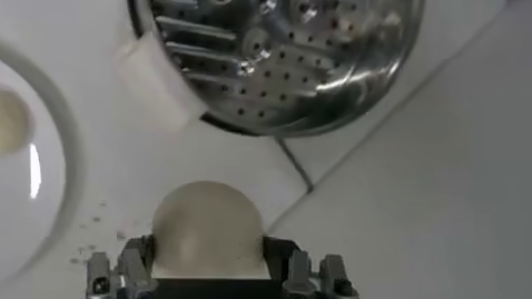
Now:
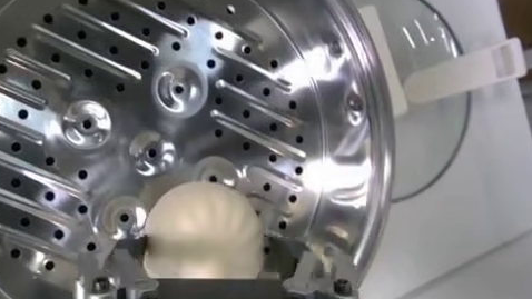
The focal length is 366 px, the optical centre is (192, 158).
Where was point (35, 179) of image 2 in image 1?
[198, 31]
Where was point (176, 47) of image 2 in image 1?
out of view
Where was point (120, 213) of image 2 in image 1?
[254, 42]
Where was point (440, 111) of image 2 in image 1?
out of view
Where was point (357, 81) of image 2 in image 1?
out of view
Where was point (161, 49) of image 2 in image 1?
out of view
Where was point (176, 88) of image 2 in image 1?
out of view
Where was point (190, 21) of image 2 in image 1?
out of view
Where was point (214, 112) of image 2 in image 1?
out of view
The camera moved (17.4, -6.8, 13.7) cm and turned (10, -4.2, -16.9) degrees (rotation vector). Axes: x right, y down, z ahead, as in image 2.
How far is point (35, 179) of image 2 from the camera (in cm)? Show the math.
Same point in image 1: (198, 31)
Lens distortion: small
Corrected for the turn = (198, 31) rotated by (-10, 4.2, 16.9) degrees = (250, 108)
Parallax in x = 250 − 35 = 215 px
Pixels from centre = 250 − 192 = 58 px
Depth = (focal length × move right − pixels from centre × move ahead) ÷ parallax = (366 × 17.4 − 58 × 13.7) ÷ 215 = (6368.4 − 794.6) ÷ 215 = 5573.8 ÷ 215 = 25.9 cm
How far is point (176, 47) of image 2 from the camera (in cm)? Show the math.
Same point in image 1: out of view, so can't triangulate
Depth by eye ≈ 27.3 cm
